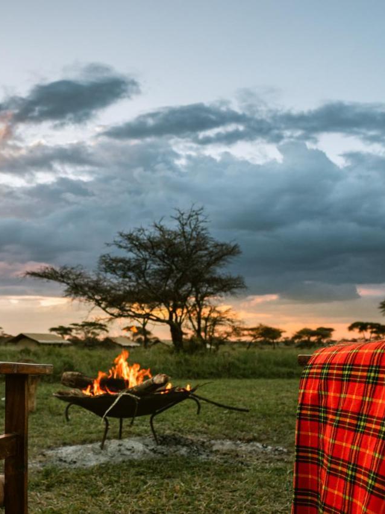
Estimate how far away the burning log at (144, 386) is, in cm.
467.6
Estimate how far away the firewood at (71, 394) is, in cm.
481.2
